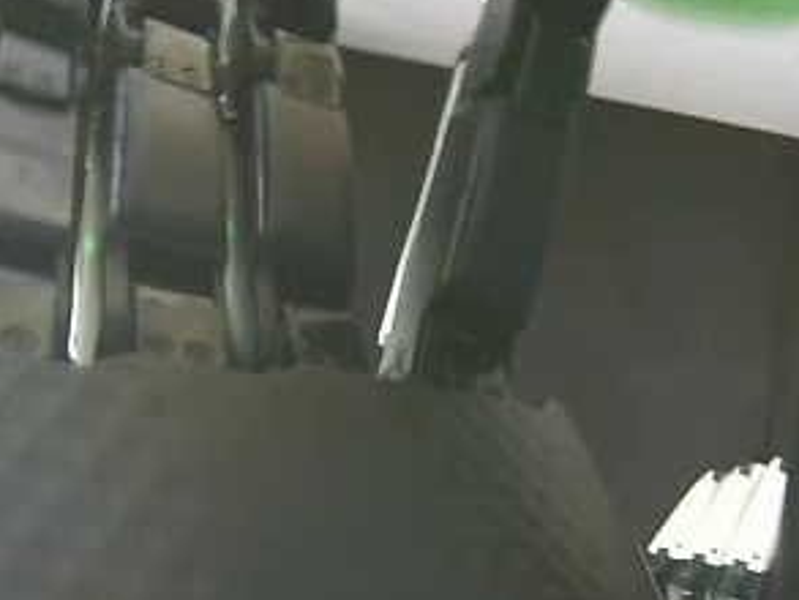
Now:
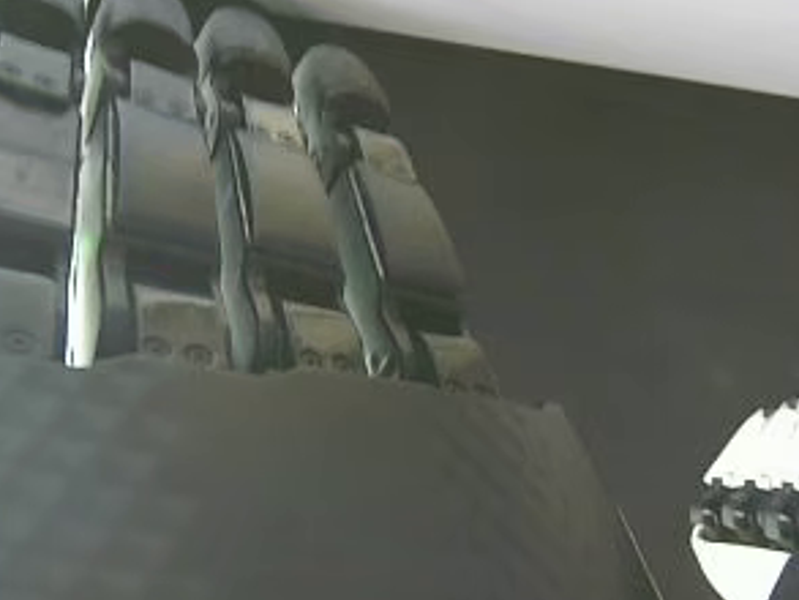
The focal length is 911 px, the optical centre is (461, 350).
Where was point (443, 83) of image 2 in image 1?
[383, 98]
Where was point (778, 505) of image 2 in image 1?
[729, 587]
